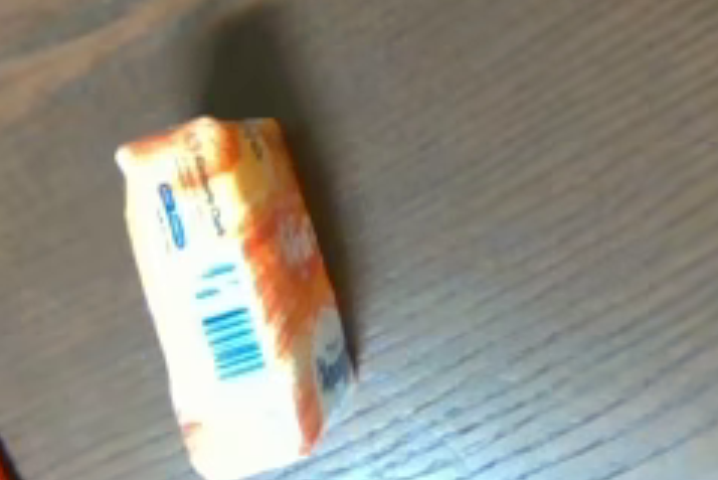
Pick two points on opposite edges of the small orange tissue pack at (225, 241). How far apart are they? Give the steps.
Real size ~ 7.4 cm
Opposite edges: (193, 121), (284, 463)
Size in the image = sqrt((284 - 193)**2 + (463 - 121)**2) = 354 px
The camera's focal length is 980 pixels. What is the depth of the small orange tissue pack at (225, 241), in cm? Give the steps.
Depth = focal length * real size / size in the image = 980 * 7.4 / 354 = 20.5 cm
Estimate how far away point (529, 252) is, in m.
0.251
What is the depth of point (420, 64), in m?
0.254
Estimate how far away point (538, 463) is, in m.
0.250
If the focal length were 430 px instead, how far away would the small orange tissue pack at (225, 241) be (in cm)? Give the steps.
Depth = focal length * real size / size in the image = 430 * 7.4 / 354 = 9.0 cm
